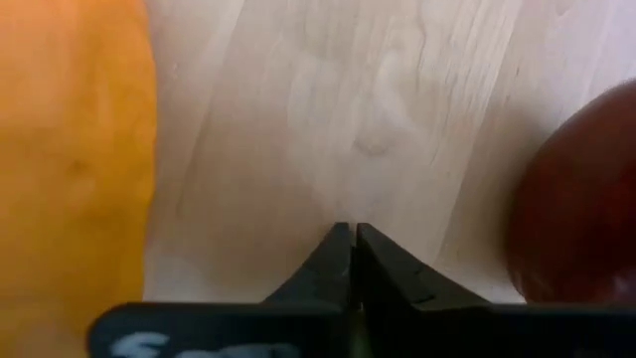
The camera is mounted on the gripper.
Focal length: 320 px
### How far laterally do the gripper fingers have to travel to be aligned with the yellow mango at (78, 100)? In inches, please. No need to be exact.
3 inches to the left

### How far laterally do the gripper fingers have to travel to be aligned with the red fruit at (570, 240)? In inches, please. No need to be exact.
2 inches to the right

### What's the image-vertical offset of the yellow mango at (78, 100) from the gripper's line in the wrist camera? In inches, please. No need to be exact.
2 inches up

